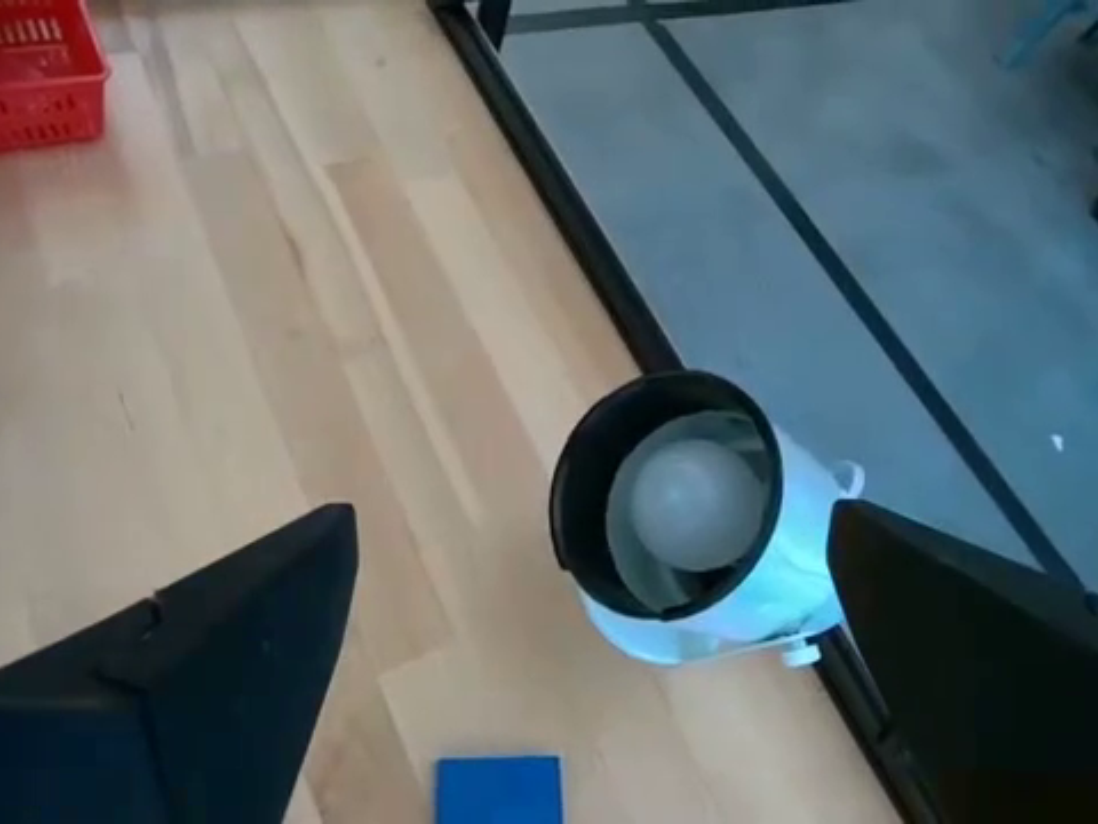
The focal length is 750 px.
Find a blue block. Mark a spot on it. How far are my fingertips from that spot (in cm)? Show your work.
Where the fingertips would meet: at (604, 534), depth ≈ 10.9 cm
Blue block: at (497, 786), depth ≈ 36.6 cm
Ahead = object depth − fingertip depth = 36.6 − 10.9 = 25.7 cm
Right of the fingertips ≈ -2.8 cm
Down from the fingertips ≈ 16.9 cm
Straight-line distance = √(ahead² + right² + down²) = √(25.7² + (-2.8)² + 16.9²) = 30.9 cm
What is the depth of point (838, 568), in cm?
10.5
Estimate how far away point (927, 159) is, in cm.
226.2
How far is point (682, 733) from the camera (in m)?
0.418
